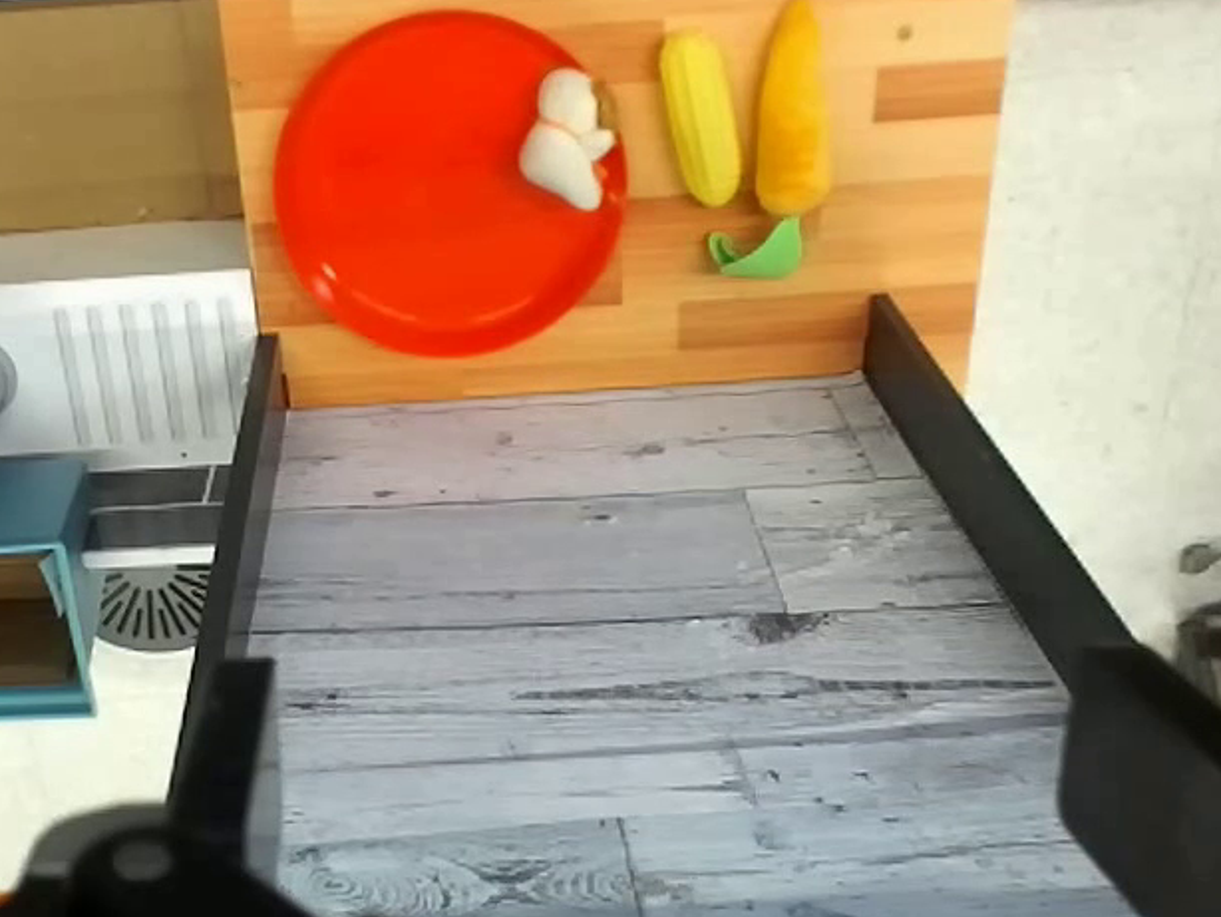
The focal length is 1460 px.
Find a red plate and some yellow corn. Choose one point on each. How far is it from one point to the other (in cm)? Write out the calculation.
Red plate: at (444, 257), depth: about 76.0 cm
Yellow corn: at (693, 58), depth: about 70.1 cm
Difference in the image plane: about 14.5 cm
Depth difference = 76.0 - 70.1 = 5.9 cm
Distance = sqrt(difference in the image plane^2 + depth difference^2) = sqrt(14.5^2 + 5.9^2) = 15.7 cm
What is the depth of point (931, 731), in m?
0.533
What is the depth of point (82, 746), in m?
1.508
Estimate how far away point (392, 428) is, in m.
0.781
